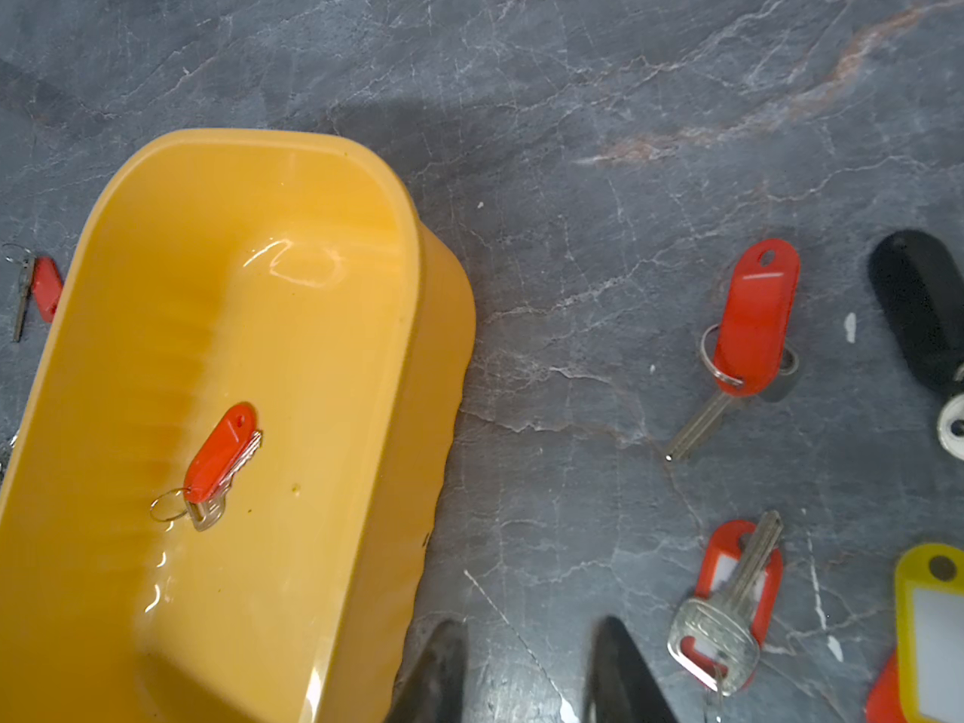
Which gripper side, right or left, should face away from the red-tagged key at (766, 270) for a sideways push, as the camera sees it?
left

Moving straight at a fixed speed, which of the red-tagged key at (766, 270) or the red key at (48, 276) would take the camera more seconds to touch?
the red key

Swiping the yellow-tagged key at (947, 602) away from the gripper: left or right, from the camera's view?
right

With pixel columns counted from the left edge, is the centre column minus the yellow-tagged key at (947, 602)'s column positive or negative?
negative

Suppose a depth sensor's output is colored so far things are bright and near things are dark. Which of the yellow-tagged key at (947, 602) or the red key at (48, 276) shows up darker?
the yellow-tagged key

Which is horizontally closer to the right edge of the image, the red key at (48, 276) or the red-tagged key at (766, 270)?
the red-tagged key

